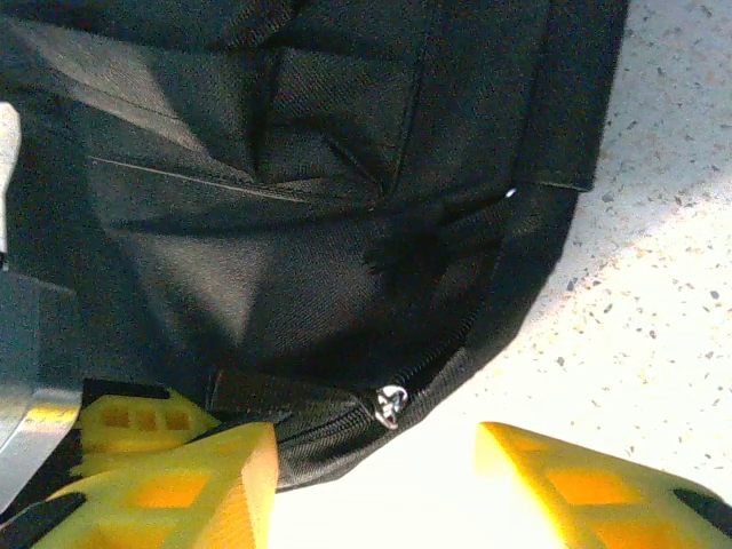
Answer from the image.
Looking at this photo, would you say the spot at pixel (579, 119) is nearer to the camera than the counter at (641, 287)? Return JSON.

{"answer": true}

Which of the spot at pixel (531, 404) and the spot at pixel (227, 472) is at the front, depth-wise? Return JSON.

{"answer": "spot at pixel (227, 472)"}

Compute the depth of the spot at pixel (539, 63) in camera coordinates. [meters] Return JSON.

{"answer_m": 0.118}

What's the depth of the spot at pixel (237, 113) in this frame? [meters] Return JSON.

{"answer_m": 0.142}

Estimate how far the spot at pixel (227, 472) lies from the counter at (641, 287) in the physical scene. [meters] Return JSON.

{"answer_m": 0.164}

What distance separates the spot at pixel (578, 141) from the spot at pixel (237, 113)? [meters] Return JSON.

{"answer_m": 0.101}

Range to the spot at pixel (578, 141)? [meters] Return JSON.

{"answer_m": 0.116}

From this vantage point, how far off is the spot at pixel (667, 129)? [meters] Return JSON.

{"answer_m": 0.163}

